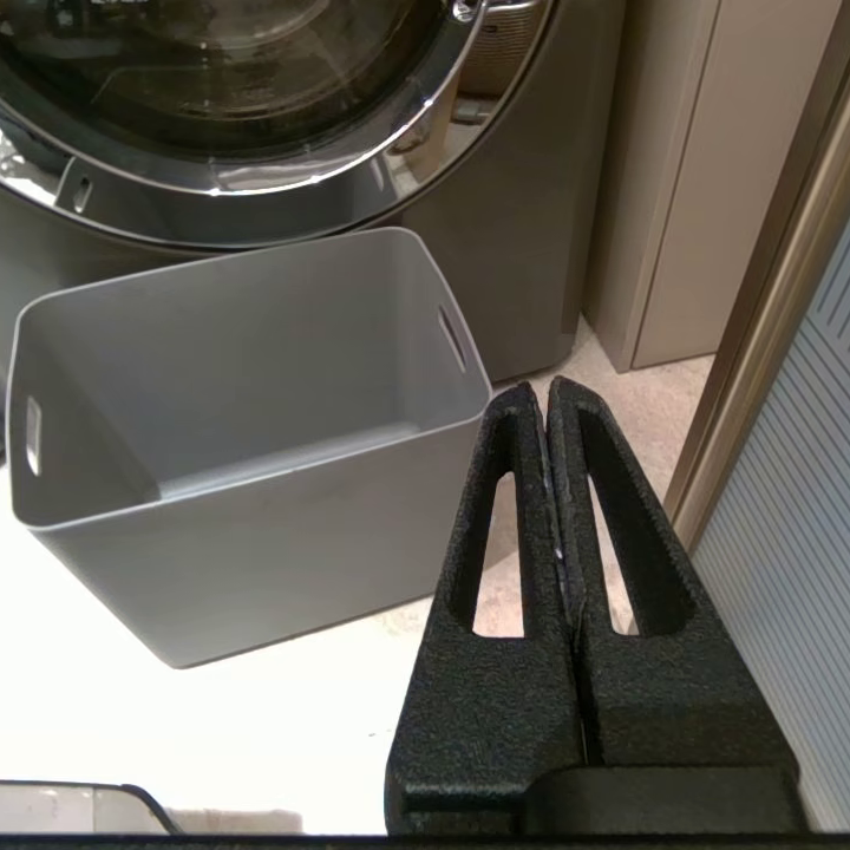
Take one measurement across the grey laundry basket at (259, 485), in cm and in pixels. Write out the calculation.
True span: about 36.5 cm
Opposite edges: (210, 259), (292, 634)
Span in the image = sqrt((292 - 210)^2 + (634 - 259)^2) = 384 px
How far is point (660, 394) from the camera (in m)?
0.968
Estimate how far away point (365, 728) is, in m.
0.717
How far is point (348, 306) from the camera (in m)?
0.772
